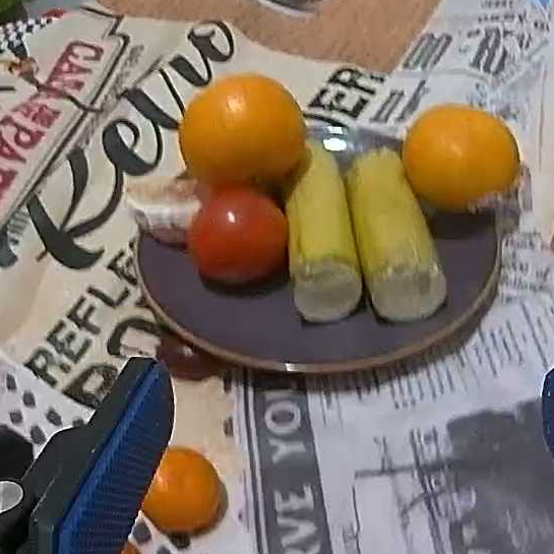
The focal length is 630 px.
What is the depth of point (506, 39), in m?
0.488
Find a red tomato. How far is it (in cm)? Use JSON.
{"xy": [239, 232], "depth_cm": 29.6}
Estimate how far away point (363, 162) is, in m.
0.353
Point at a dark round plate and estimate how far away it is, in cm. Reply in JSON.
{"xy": [256, 328], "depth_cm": 29.3}
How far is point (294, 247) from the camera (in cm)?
30.2
